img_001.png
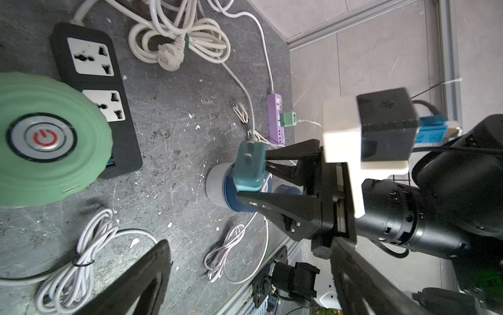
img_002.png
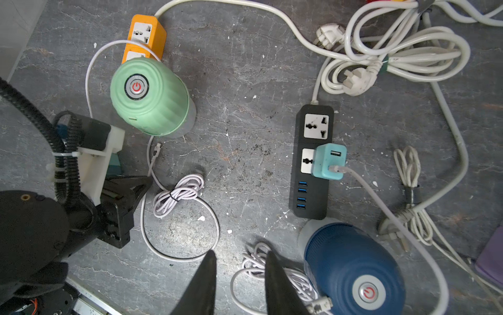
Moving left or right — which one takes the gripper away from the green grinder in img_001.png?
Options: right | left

right

